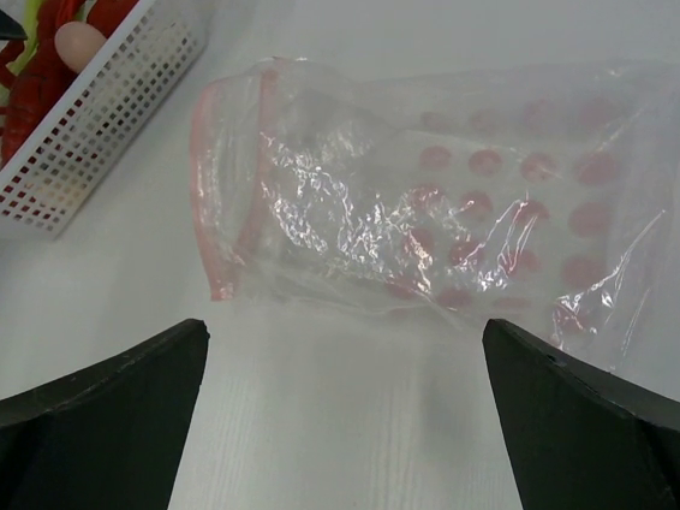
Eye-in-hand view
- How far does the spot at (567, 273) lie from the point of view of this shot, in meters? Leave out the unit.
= 0.328
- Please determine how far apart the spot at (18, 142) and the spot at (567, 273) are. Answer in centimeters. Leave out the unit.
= 51.0
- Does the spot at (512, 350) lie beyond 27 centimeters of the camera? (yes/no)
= No
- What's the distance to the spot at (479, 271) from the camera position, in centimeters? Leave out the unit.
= 34.9
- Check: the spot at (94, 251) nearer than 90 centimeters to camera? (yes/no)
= Yes
